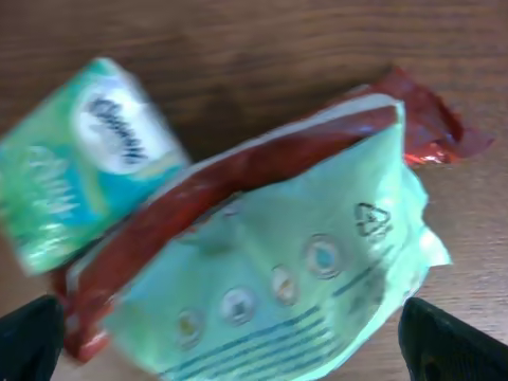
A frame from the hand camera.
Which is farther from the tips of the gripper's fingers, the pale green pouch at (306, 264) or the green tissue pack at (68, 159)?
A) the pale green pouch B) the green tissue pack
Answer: B) the green tissue pack
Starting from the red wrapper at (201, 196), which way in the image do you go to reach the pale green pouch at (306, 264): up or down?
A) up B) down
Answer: B) down
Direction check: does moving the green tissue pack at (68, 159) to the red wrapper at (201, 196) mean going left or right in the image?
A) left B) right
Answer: B) right
